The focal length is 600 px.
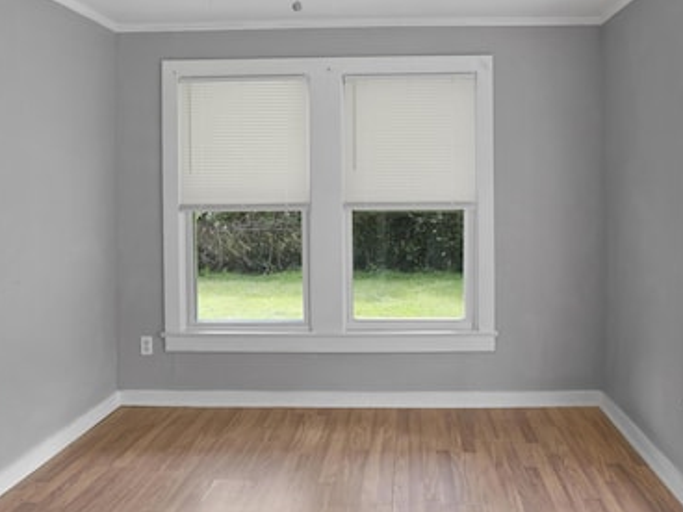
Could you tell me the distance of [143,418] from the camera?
4.11 metres

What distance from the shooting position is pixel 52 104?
350 centimetres

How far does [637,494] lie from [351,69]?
2931mm

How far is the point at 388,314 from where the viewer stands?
418cm

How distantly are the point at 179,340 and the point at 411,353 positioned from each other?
157 cm

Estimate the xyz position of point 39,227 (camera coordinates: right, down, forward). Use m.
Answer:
(-1.63, -0.17, 3.43)

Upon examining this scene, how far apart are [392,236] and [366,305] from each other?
0.51m

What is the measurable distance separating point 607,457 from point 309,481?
160 cm

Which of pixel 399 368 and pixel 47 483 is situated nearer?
pixel 47 483

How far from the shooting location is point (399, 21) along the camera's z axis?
12.6ft

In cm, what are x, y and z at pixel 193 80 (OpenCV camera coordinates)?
(-99, -120, 413)

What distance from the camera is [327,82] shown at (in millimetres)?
3965

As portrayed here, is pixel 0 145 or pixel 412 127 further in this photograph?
pixel 412 127

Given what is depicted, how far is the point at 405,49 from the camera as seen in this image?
12.8 ft

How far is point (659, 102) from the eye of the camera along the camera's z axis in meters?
2.94

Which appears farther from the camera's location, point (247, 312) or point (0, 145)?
point (247, 312)

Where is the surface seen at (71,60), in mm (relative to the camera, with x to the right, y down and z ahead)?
(-1586, -1167, 3651)

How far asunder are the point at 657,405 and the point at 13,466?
10.8ft

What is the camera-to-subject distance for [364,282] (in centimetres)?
419

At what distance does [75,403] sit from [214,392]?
848mm

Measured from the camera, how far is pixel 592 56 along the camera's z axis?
3.81 meters
